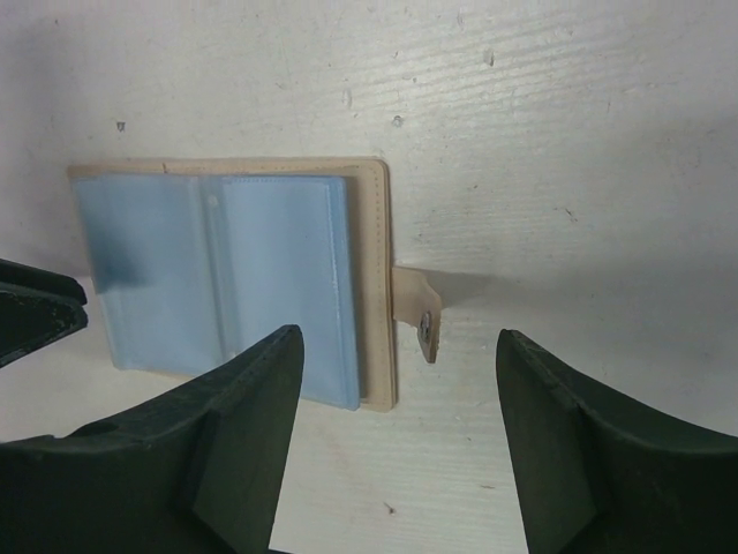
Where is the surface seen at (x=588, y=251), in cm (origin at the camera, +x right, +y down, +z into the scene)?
(7.5, -0.9, 16.5)

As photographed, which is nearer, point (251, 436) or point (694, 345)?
point (251, 436)

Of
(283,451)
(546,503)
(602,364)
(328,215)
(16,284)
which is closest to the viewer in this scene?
(546,503)

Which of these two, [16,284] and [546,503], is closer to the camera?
[546,503]

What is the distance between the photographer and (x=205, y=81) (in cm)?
20.8

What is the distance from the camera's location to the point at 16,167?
0.872 feet

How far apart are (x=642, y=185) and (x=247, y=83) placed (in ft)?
0.49

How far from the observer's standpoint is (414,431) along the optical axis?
0.21 m

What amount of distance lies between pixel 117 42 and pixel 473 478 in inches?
9.42

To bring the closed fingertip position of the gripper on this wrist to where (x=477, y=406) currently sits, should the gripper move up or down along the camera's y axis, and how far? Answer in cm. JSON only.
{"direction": "down", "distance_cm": 3.4}

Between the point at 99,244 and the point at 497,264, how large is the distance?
191 mm

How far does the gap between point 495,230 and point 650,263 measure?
5.3 cm

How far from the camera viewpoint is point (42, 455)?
0.145 feet

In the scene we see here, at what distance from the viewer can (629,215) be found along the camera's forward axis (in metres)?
0.16

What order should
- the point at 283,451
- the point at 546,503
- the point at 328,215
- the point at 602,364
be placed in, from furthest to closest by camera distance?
the point at 328,215
the point at 602,364
the point at 283,451
the point at 546,503

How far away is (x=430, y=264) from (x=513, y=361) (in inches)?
2.91

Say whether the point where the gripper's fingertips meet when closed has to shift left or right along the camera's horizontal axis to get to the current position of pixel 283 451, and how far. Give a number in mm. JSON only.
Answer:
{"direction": "left", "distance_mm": 30}

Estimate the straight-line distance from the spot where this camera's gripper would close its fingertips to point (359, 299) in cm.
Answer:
5.8

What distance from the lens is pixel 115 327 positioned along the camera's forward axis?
10.41 inches

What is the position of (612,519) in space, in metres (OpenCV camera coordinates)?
(0.033, 0.033, 0.064)

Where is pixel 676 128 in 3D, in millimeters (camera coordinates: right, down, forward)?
(94, -45, 145)

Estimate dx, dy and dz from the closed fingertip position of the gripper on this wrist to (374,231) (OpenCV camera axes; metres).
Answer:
(-0.006, -0.036, 0.045)

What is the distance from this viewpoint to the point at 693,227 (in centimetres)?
15.0

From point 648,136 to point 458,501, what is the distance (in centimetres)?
16.3

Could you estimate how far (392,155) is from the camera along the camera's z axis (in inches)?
7.26

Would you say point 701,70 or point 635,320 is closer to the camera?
point 701,70

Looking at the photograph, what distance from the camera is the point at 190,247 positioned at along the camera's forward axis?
230mm
